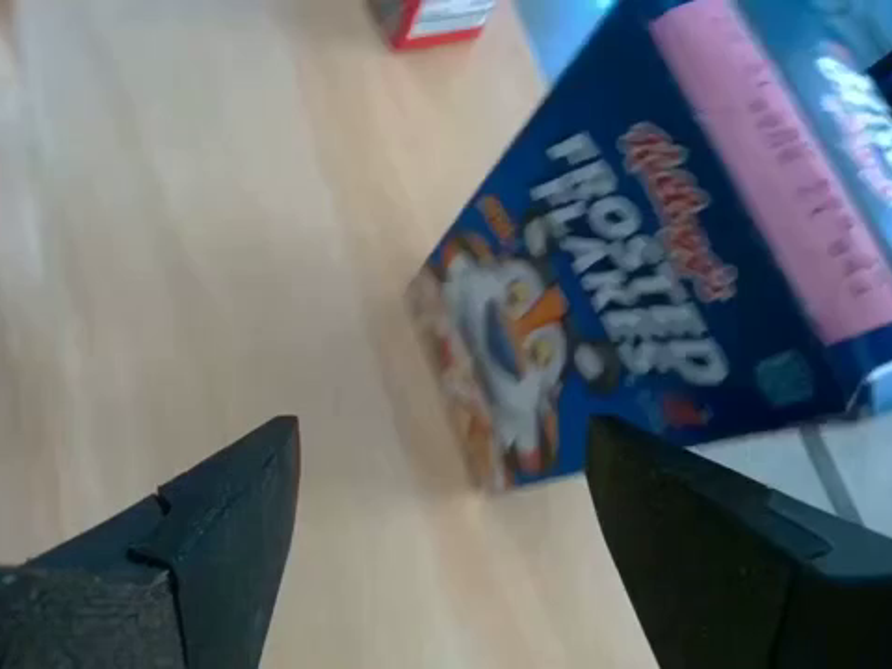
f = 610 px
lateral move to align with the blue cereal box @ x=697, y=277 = 3.8 centimetres to the right
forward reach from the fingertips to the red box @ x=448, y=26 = 16.4 centimetres
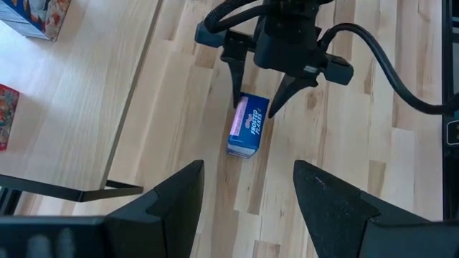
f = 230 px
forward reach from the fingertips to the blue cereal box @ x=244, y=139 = 18.0 centimetres
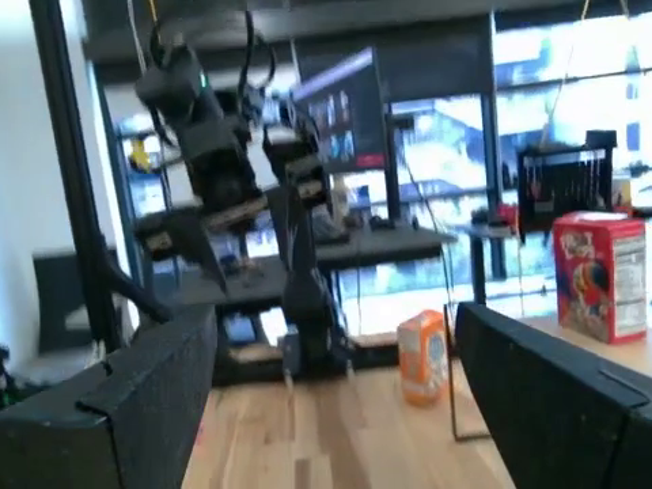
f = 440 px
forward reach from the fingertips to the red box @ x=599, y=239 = 30.7 centimetres
